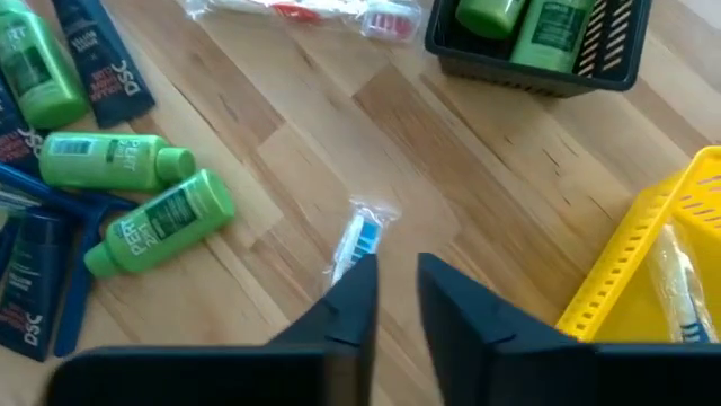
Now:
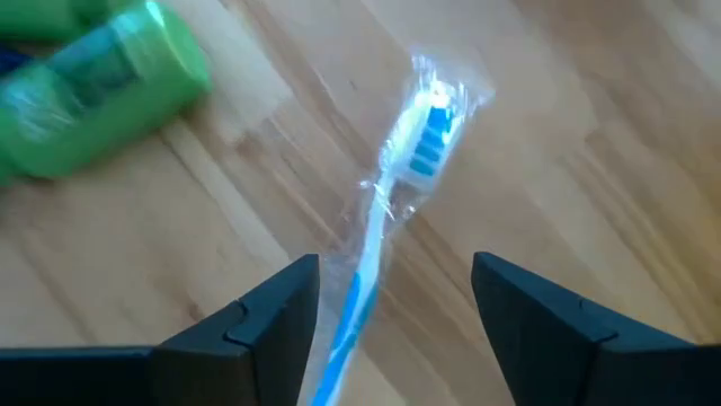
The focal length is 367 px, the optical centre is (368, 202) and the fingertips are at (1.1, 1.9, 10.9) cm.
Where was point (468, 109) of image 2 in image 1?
[384, 225]
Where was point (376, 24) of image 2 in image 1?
[332, 176]
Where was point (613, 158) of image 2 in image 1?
[470, 247]
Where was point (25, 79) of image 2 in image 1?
[131, 219]
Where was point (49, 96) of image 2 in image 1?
[146, 230]
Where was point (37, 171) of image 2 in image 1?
[132, 269]
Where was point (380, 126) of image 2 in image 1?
[335, 235]
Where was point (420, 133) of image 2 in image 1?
[357, 240]
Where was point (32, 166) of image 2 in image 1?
[130, 266]
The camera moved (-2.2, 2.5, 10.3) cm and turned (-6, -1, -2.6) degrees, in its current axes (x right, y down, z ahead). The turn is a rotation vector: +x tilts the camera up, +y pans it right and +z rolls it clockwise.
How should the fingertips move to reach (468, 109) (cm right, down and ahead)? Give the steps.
In image 1: (384, 225)
Lens distortion: small
With the camera's turn undone = (384, 225) rotated by (6, 1, 2.6) degrees = (390, 187)
Disparity in x = 390 - 468 = -78 px
Pixels from centre = 390 - 368 = 22 px
Depth = (focal length * move right - pixels from centre * move ahead) / disparity = (367 * (-2.2) - 22 * 10.3) / (-78) = (-807.4 - 226.6) / (-78) = -1034 / (-78) = 13.3 cm
Right of the camera = (x - centre x) * depth / focal length = (468 - 368) * 13.3 / 367 = 3.6 cm
Down from the camera = (y - centre y) * depth / focal length = (109 - 202) * 13.3 / 367 = -3.4 cm
From the fingertips = (right, down, depth) - fingertips = (3.6, -3.4, 13.3) - (1.1, 1.9, 10.9) = (2.5, -5.3, 2.4) cm
If I closed now, would that point be between the fingertips? no
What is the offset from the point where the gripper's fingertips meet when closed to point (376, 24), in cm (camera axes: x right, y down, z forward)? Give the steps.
In image 1: (332, 176)
Lens distortion: small
With the camera's turn undone = (332, 176) rotated by (6, 1, 2.6) degrees = (340, 136)
Disparity in y = 136 - 24 = 112 px
Pixels from centre = 136 - 202 = -66 px
Depth = (focal length * move down - pixels from centre * move ahead) / disparity = (367 * 2.5 - (-66) * 10.3) / 112 = (917.5 - (-679.8)) / 112 = 1597.3 / 112 = 14.3 cm
Right of the camera = (x - centre x) * depth / focal length = (376 - 368) * 14.3 / 367 = 0.3 cm
Down from the camera = (y - centre y) * depth / focal length = (24 - 202) * 14.3 / 367 = -6.9 cm
From the fingertips = (right, down, depth) - fingertips = (0.3, -6.9, 14.3) - (1.1, 1.9, 10.9) = (-0.8, -8.8, 3.4) cm
If I closed now, would that point be between the fingertips? no
